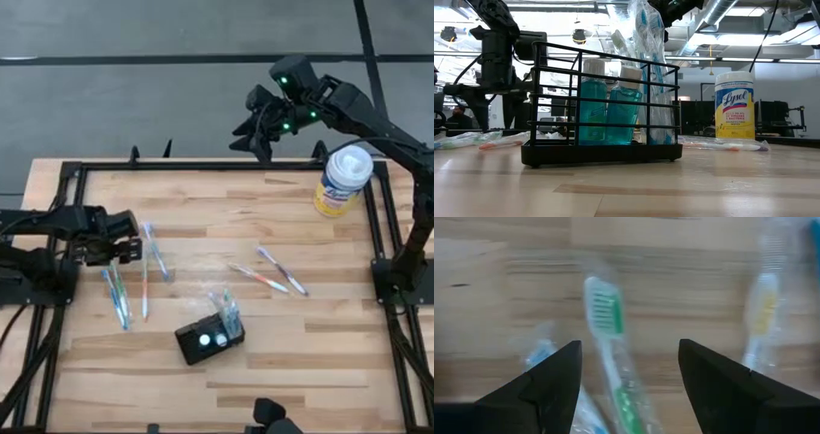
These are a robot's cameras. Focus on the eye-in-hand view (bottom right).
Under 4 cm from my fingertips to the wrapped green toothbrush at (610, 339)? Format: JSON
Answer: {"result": true}
